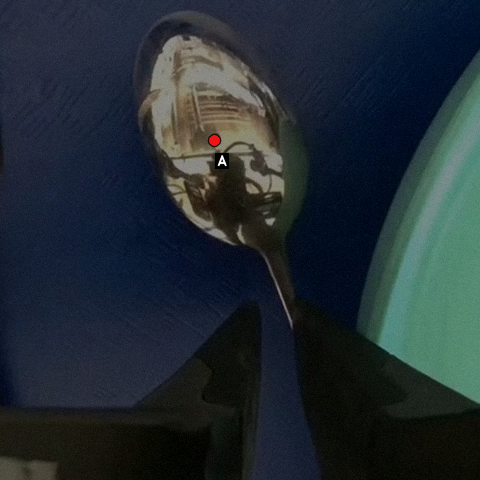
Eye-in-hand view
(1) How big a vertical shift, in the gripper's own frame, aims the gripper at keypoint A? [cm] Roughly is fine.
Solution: Approximately 4 centimeters up.
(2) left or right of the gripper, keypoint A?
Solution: Easy: left.
